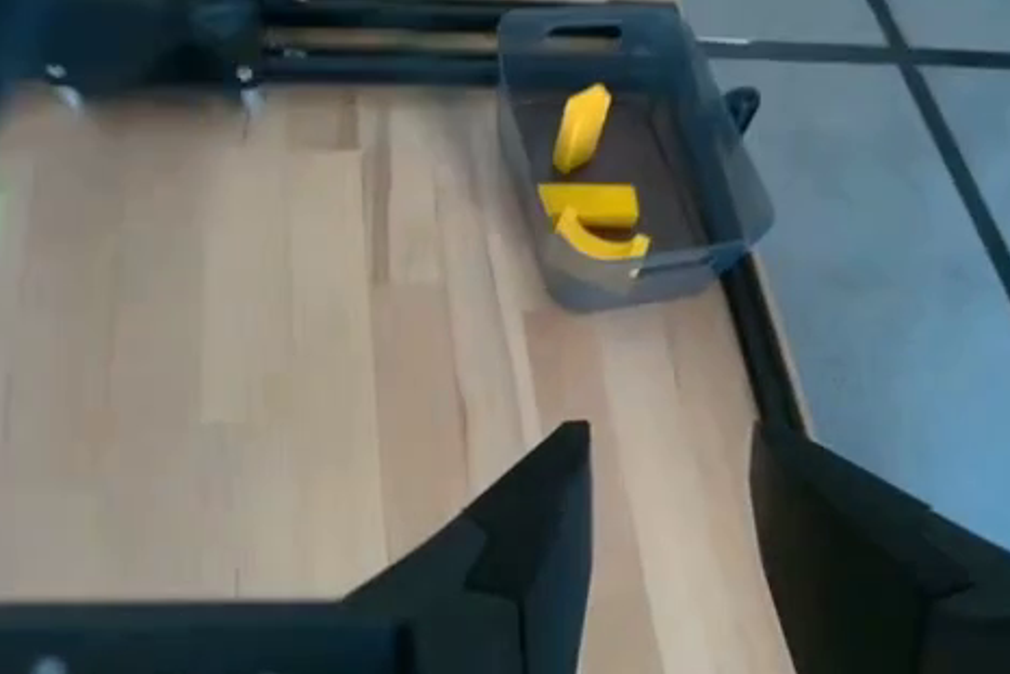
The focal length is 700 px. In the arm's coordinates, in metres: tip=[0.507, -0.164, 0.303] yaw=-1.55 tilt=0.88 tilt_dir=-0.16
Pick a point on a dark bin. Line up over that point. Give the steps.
Dark bin: pixel (707, 163)
Where the gripper would land: (503, 649)
Error right in the image ≈ 0.121 m
Error up in the image ≈ 0.327 m
Image right, in the arm's axes = (cos(yaw), sin(yaw)) = (cos(-1.55), sin(-1.55)) = (0.021, -1.000)
Image up, in the arm's axes = (-sin(yaw), cos(yaw)) = (1.000, 0.021)
Move = error right · image right + error up · image up = 0.121 · (0.021, -1.000) + 0.327 · (1.000, 0.021) = (0.330, -0.114) m
Goal = tip + move = (0.507, -0.164) + (0.330, -0.114) = (0.837, -0.278) m
Distance to move = √(0.330² + (-0.114)²) = 0.349 m
Lined up before moving (within 0.02 m)? 0.349 ≥ 0.02, so no
